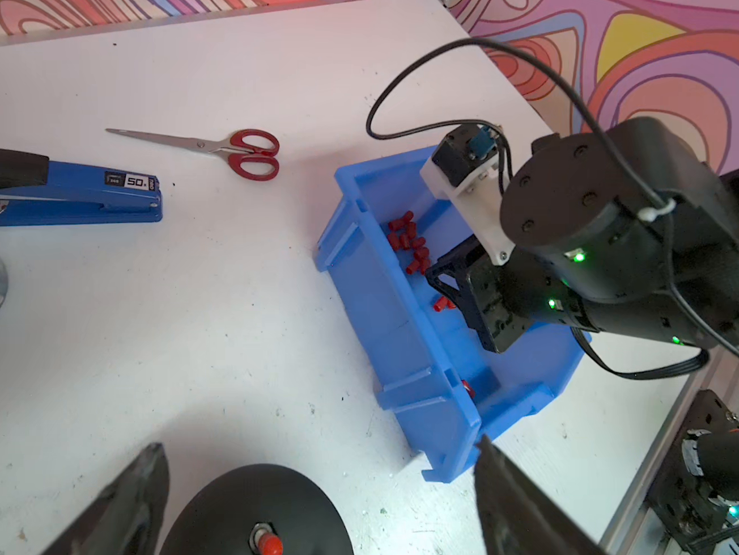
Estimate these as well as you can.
Prompt: Identify whether the blue stapler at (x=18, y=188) is left or right of the gripper in the image.
[1] right
[2] left
Response: [2]

